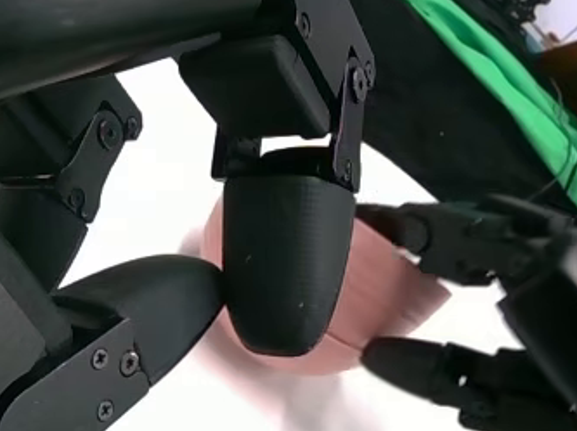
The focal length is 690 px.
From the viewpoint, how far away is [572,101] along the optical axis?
3.922 ft

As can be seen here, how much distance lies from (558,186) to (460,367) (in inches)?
30.21

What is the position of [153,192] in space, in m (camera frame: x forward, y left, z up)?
(0.373, 0.074, 0.012)

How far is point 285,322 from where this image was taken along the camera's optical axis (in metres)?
0.136

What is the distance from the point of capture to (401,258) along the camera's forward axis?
288 mm

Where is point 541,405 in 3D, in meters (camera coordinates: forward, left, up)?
(0.270, -0.098, -0.074)

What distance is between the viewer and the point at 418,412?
1.377 feet

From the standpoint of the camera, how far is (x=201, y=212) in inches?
15.59

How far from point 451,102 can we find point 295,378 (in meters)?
0.674

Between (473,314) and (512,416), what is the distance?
0.325m

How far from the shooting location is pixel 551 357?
231mm

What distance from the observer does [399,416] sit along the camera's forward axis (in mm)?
401

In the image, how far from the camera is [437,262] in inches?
11.18

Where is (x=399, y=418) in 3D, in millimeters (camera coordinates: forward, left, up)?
(399, -63, -116)

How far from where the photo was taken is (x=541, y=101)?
1.049m

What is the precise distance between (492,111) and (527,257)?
29.18 inches
